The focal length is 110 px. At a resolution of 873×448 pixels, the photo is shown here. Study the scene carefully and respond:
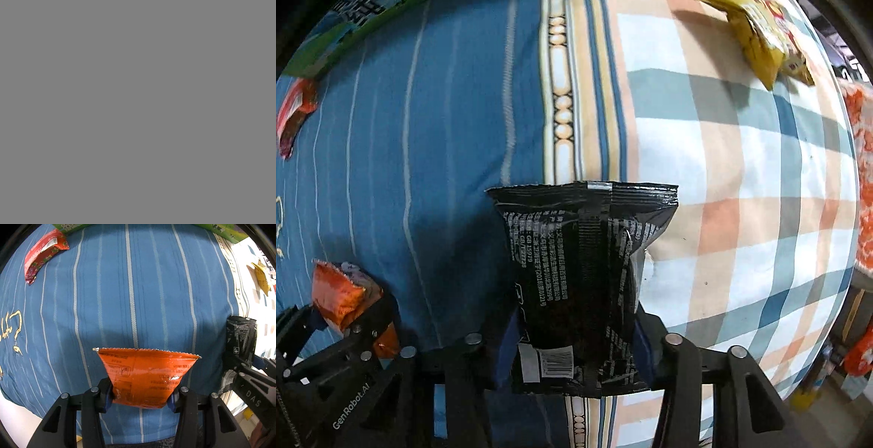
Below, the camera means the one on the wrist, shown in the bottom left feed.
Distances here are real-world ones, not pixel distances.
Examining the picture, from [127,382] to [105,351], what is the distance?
0.091ft

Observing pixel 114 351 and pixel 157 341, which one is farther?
pixel 157 341

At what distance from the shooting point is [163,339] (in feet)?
0.52

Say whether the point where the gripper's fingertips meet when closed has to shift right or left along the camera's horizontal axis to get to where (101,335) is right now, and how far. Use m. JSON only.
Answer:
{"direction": "left", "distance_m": 0.057}

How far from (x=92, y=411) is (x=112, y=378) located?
30 mm

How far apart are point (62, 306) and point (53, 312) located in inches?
0.98

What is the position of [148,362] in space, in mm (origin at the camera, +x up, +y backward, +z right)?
(-15, -70, 6)

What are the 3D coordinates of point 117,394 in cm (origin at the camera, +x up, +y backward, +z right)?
(-4.5, -7.7, -1.7)

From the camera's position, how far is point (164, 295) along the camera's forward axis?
0.476 feet

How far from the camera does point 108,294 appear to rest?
142mm

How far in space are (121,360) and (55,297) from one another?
0.596ft

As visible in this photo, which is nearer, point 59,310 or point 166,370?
point 166,370

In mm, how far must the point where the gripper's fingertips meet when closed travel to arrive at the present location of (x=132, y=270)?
142

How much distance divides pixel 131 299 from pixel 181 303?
0.08 meters

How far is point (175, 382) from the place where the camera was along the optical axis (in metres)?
0.07

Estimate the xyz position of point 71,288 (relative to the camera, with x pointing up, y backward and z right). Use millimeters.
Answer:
(89, -136, -115)

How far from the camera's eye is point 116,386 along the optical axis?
0.07 m

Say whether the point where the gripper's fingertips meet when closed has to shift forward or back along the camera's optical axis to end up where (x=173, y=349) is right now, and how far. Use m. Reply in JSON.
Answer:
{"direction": "forward", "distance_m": 0.031}

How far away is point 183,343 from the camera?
0.16 metres

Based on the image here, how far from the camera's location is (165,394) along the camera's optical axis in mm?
71

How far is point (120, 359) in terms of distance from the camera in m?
0.07

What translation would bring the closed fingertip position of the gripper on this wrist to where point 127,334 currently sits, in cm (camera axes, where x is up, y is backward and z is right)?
(4.3, -2.7, -1.7)

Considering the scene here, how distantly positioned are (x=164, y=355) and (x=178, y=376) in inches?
0.75

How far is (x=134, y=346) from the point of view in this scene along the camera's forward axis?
0.16 m
